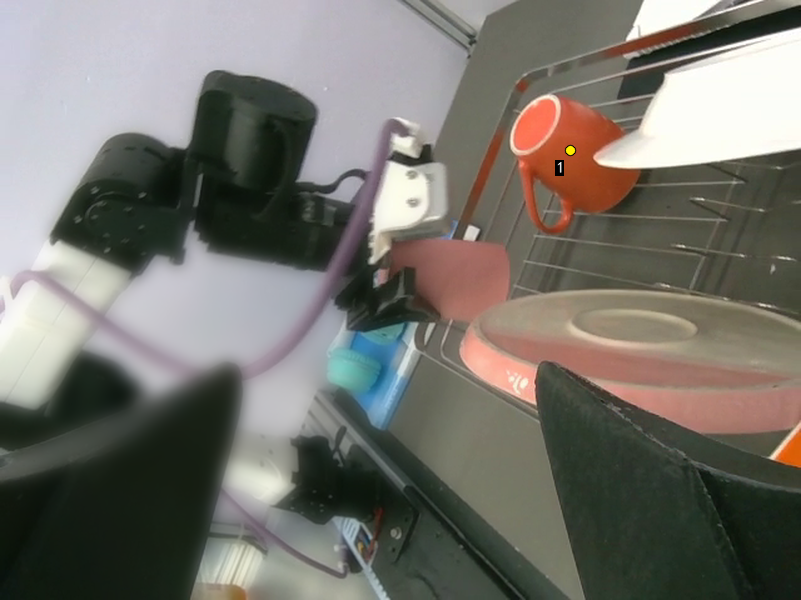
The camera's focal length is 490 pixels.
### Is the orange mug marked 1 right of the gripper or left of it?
right

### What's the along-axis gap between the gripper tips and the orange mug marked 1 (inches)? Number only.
11.3

